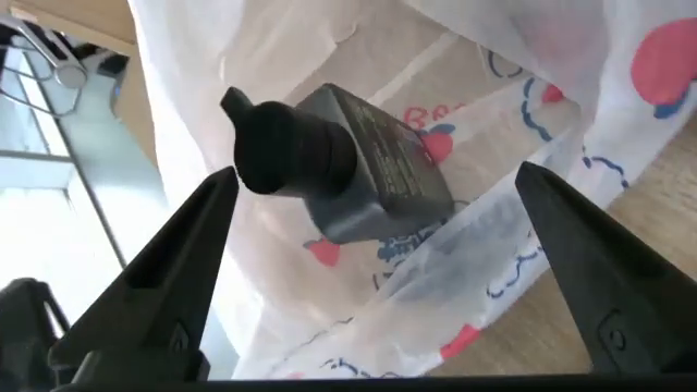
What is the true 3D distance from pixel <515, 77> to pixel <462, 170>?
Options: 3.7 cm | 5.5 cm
5.5 cm
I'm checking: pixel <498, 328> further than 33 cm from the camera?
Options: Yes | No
No
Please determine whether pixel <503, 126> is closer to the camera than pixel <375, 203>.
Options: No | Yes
No
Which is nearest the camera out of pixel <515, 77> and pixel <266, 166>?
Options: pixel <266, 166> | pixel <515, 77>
pixel <266, 166>
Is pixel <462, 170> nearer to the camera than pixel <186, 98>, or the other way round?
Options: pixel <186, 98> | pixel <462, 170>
pixel <186, 98>
